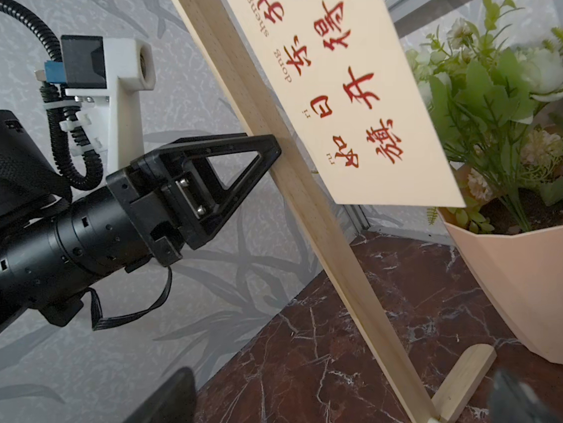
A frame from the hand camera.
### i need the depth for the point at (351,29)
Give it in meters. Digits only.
0.145

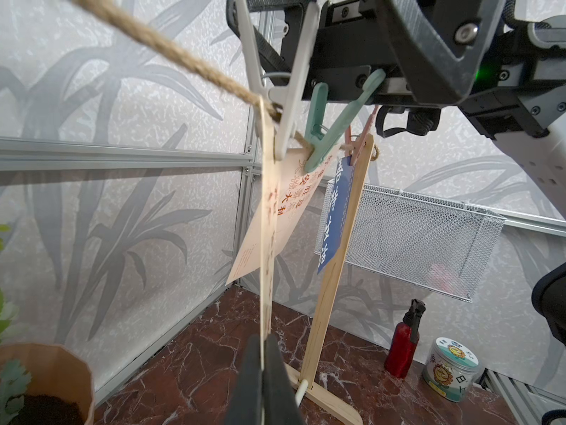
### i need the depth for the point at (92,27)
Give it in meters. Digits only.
0.289

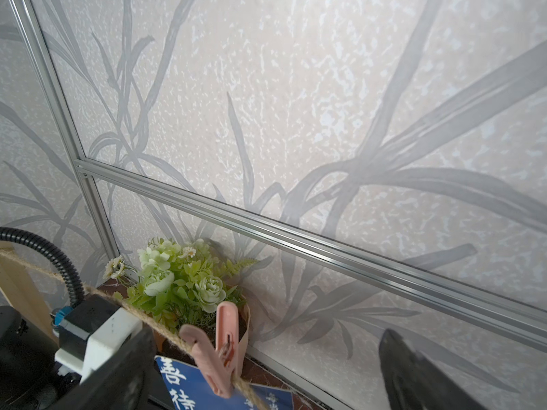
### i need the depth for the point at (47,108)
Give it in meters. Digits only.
0.602

